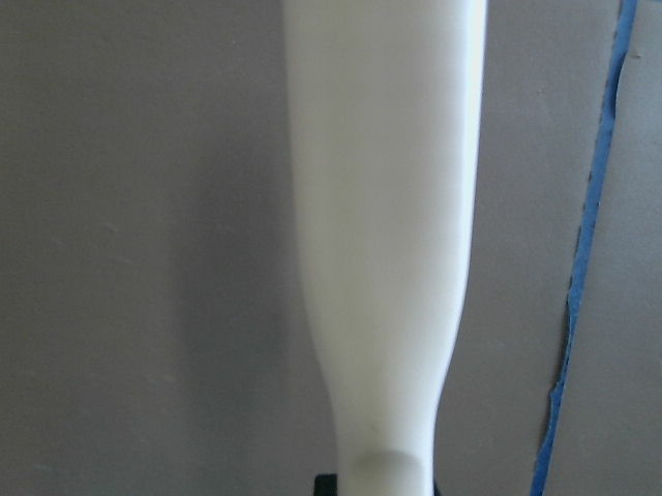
Find the depth of the point at (638, 385). Use a full sentence.
Answer:
The z-distance from the camera to the point at (638, 385) is 33.1 cm.
From this vantage point, how far off is the point at (278, 391)? Use a full sentence.
Answer:
Relative to the camera, the point at (278, 391) sits at a depth of 30.4 cm.
distance from camera to the point at (578, 375)? Use a full sentence.
Answer:
The camera sees the point at (578, 375) at a depth of 32.5 cm.
Depth of the point at (321, 461) minus depth of the point at (409, 290)? Use a full sentence.
Answer:
Depth-wise, the point at (321, 461) exceeds the point at (409, 290) by 19.4 cm.
How far is the point at (243, 428) from me, looking through this camera? Use a full sentence.
Answer:
The distance from the camera to the point at (243, 428) is 30.6 cm.
What is the depth value of the point at (274, 369)? Use a full sentence.
Answer:
The depth of the point at (274, 369) is 30.1 cm.
